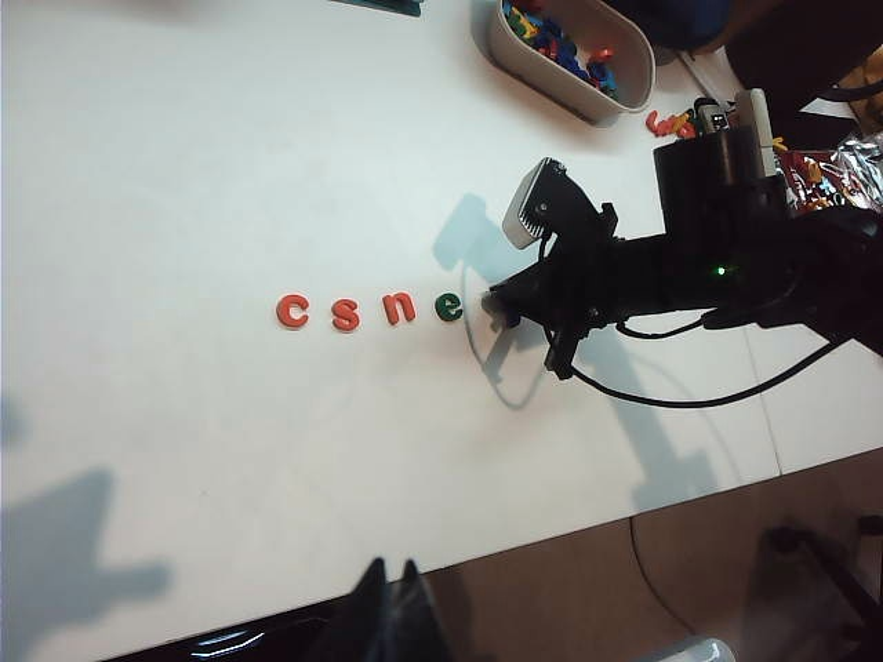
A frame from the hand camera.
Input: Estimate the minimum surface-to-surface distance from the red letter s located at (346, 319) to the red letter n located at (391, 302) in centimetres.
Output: 2.3 cm.
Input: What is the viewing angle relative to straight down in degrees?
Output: 31 deg.
